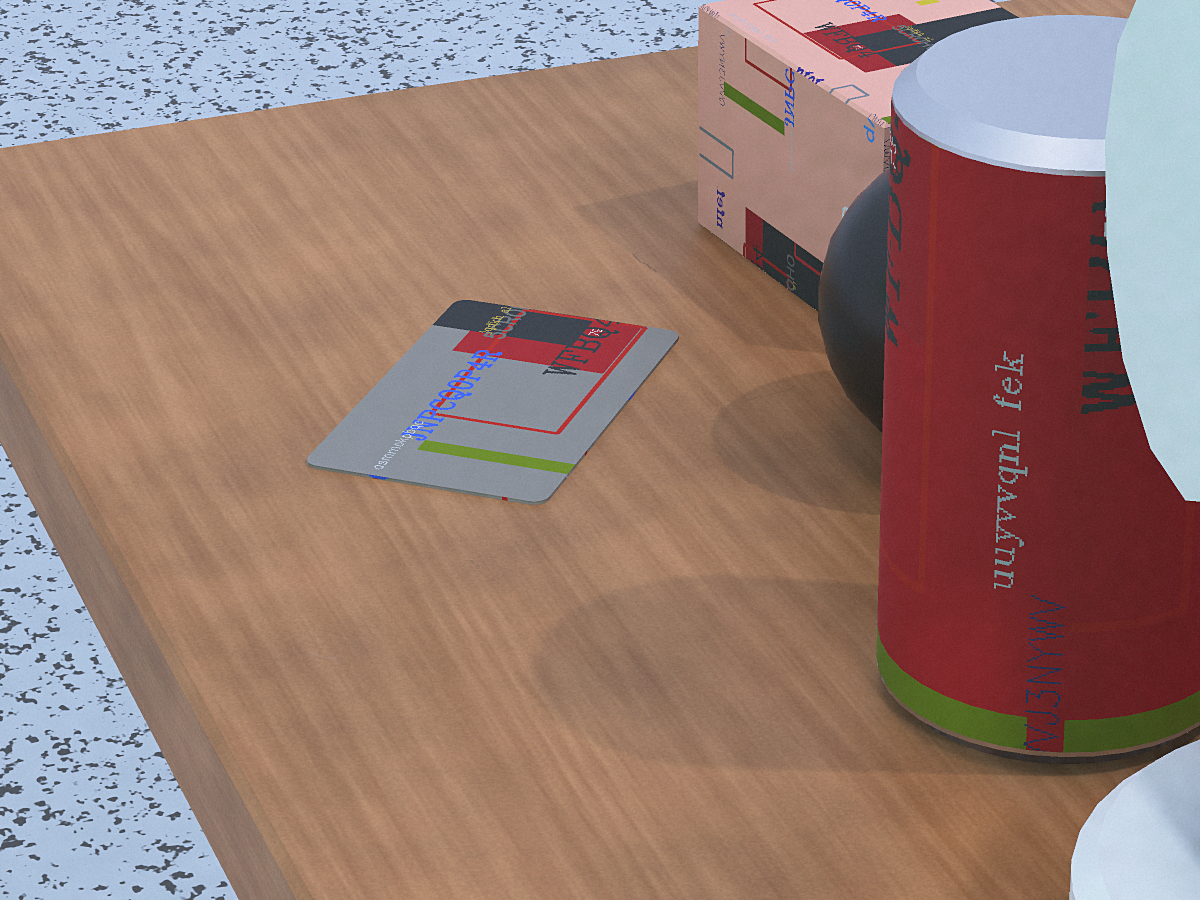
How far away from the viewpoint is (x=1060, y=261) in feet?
2.144

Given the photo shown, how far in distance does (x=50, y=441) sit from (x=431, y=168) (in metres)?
0.161

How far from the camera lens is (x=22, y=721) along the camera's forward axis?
239.9 centimetres

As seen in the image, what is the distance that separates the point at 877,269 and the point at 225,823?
0.173 meters

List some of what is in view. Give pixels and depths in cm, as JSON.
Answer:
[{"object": "card", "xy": [495, 402], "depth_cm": 83.4}]

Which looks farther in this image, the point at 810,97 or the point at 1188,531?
the point at 810,97

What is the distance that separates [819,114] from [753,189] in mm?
41

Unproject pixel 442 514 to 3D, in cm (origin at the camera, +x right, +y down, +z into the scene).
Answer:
(-3.2, 1.3, 79.0)

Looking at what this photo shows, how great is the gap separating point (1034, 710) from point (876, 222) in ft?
0.421

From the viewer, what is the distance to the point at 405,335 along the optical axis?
0.866 metres

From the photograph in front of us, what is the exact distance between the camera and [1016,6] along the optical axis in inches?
41.13

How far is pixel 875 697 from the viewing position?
0.725 metres

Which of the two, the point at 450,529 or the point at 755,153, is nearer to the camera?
the point at 450,529

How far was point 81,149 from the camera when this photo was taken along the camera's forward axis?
96.2cm

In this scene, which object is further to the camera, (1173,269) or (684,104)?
(684,104)

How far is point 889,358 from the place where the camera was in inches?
27.26

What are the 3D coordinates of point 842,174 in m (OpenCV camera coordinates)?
(0.053, -0.060, 0.849)

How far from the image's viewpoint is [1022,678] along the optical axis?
2.269 ft
